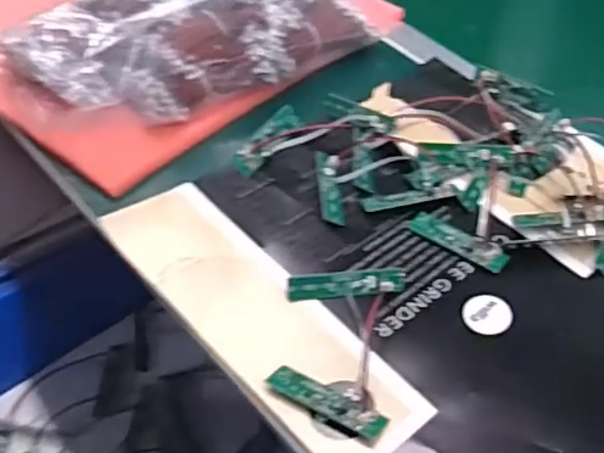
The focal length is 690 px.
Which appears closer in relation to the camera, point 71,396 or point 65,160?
point 65,160

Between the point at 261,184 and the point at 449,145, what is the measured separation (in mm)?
165

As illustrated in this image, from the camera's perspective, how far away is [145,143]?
635 millimetres

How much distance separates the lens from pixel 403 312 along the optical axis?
0.50 metres

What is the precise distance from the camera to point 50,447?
2.712ft

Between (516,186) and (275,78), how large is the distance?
9.79 inches

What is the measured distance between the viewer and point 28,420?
2.772 feet

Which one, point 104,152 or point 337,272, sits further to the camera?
point 104,152

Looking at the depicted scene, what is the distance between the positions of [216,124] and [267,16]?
0.356 ft

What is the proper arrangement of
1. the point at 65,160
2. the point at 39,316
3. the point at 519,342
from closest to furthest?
the point at 519,342 → the point at 65,160 → the point at 39,316

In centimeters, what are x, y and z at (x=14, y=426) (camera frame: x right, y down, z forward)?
(-30.3, 22.0, 84.4)

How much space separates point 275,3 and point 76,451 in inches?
20.50

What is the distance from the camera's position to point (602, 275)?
50.5 centimetres

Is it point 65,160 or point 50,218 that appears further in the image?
point 50,218

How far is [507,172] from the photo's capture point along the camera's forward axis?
58.8cm

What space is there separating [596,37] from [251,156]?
58.7 centimetres

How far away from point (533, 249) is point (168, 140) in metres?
0.33

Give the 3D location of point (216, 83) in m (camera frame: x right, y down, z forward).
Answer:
(-0.070, -0.126, 0.650)

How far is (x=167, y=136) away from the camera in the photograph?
0.64 m

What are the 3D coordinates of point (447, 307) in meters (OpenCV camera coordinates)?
(0.108, 0.060, 0.500)

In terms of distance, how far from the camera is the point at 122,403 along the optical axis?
2.747ft

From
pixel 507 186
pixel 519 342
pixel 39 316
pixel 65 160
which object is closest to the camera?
pixel 519 342

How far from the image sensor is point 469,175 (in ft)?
1.90
